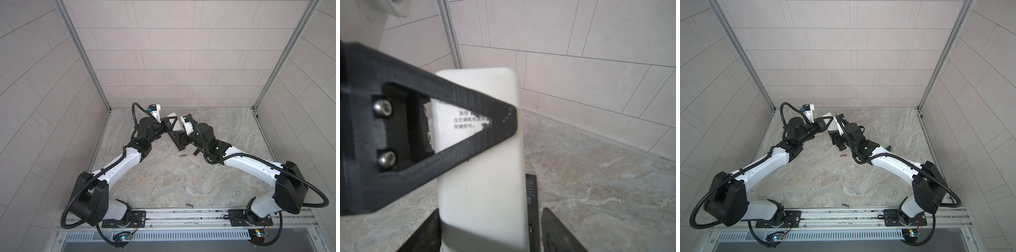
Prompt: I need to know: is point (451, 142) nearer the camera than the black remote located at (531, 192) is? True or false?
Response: True

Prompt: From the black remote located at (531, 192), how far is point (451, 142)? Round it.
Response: Approximately 32 cm

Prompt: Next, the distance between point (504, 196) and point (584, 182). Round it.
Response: Approximately 36 cm

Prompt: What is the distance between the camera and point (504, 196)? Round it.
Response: Approximately 8 cm

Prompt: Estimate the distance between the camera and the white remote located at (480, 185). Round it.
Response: Approximately 8 cm

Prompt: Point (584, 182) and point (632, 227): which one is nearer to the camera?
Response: Point (632, 227)

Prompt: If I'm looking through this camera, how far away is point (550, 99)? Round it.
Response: Approximately 54 cm

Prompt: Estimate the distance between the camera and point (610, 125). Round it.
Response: Approximately 47 cm

